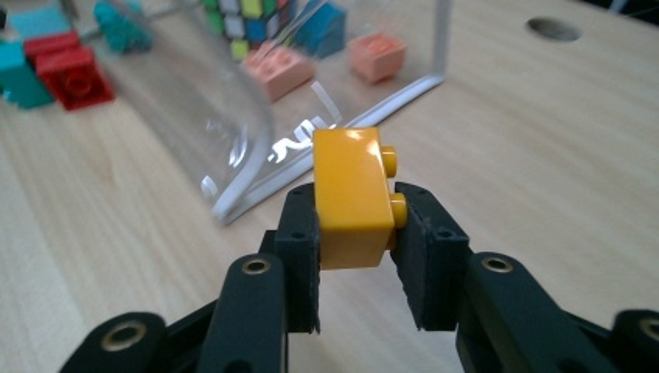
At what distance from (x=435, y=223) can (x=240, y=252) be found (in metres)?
0.119

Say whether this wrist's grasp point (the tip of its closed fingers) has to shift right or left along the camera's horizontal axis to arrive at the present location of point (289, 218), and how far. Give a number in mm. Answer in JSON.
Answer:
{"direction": "left", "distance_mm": 18}

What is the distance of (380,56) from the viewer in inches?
9.59

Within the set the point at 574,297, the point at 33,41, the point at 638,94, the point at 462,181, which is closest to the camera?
the point at 574,297

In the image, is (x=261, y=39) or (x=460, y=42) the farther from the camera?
(x=460, y=42)

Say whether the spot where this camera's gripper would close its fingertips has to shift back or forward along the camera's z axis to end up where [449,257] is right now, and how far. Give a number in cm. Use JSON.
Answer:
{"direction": "back", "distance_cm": 4.1}

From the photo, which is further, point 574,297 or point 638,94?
point 638,94

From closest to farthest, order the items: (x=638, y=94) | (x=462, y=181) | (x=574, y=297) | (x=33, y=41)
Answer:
(x=574, y=297) → (x=462, y=181) → (x=33, y=41) → (x=638, y=94)

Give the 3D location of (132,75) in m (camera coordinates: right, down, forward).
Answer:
(-0.152, -0.086, 0.261)

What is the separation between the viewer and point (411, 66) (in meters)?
0.281

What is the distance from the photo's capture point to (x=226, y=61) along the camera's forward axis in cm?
27.7

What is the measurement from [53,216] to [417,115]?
0.229 metres

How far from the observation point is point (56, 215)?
0.181 metres

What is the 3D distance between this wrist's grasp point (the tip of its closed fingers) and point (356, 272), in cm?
6.4

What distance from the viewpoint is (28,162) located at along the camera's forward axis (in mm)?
203

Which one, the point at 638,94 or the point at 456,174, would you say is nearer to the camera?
the point at 456,174

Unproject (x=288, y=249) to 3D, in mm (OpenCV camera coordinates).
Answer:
(-9, 13, 71)

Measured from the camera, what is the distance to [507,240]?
0.589 feet

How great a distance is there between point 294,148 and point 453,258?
0.158 meters

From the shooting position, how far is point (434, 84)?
0.855ft

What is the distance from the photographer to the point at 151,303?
0.153m

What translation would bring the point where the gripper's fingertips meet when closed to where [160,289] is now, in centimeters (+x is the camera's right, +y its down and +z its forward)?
(-8.7, 4.2, 4.5)

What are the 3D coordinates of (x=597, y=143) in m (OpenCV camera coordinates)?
(0.184, -0.029, 0.230)

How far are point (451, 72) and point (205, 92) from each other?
19.6 cm

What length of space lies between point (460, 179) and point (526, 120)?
0.085 meters

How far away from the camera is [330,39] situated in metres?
0.280

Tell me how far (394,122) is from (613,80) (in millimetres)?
200
